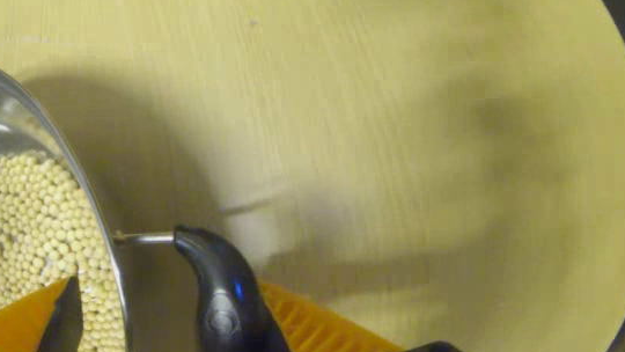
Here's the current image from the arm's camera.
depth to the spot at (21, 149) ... 17.9 centimetres.
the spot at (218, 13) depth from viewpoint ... 19.6 centimetres.
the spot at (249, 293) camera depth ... 11.1 centimetres.
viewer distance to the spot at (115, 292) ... 17.4 centimetres.
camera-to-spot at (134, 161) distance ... 18.8 centimetres.
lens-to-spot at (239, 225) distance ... 18.6 centimetres.
